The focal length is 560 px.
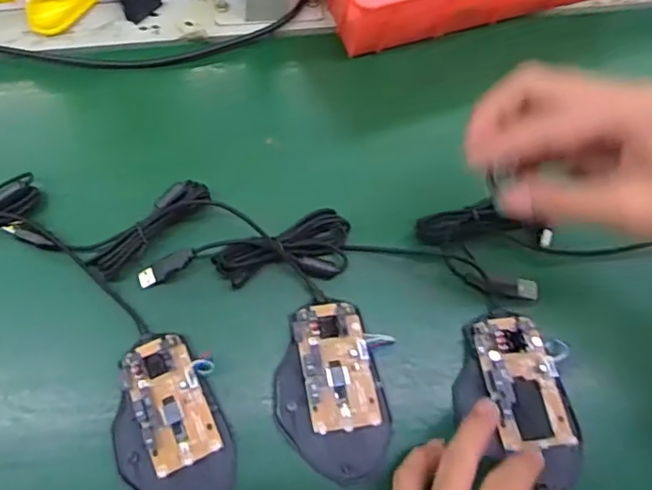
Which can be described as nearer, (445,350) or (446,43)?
(445,350)

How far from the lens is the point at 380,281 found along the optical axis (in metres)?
0.427

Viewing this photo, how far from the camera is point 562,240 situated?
1.441 feet

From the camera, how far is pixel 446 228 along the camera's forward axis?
433 mm

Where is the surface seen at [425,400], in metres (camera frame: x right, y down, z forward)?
(0.061, 0.099, 0.410)

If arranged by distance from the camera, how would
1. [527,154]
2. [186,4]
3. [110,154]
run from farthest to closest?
1. [110,154]
2. [186,4]
3. [527,154]

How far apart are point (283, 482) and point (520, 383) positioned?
16.7 cm

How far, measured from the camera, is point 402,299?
0.425 metres

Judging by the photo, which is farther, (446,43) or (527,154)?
(446,43)

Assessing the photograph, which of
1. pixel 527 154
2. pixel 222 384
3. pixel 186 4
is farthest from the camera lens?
pixel 186 4

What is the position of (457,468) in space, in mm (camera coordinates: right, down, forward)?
(67, 119, 348)

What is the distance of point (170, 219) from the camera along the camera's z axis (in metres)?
0.408

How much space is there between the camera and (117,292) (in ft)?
1.296

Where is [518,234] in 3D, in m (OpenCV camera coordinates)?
(0.136, -0.011, 0.444)

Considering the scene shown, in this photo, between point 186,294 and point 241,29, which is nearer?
point 186,294

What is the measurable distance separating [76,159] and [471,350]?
1.344 ft

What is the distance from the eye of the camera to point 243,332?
1.328 feet

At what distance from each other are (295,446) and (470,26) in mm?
377

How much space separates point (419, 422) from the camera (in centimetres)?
40.4

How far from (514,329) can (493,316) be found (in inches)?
0.58

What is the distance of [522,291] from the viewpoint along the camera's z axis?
0.437 m

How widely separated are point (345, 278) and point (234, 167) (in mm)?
230

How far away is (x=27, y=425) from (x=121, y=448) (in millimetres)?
65
